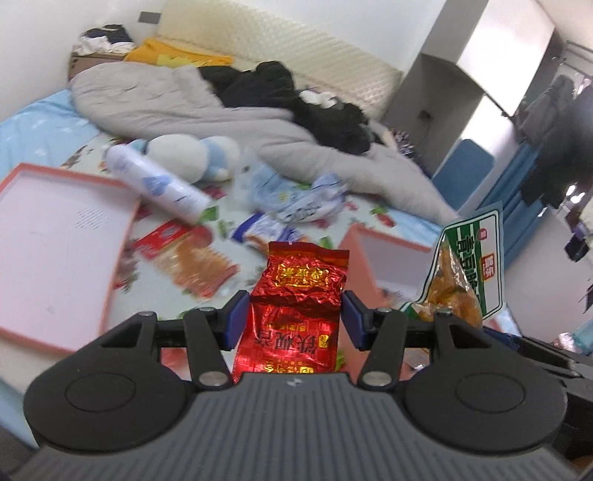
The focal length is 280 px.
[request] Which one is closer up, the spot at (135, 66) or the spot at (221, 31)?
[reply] It looks like the spot at (135, 66) is nearer.
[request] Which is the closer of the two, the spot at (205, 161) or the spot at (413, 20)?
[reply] The nearer one is the spot at (205, 161).
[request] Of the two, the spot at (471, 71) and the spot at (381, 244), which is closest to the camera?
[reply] Closer: the spot at (381, 244)
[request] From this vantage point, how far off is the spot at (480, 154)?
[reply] I'd estimate 1.52 m.
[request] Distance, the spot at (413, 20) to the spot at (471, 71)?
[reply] That's roughly 0.64 m.
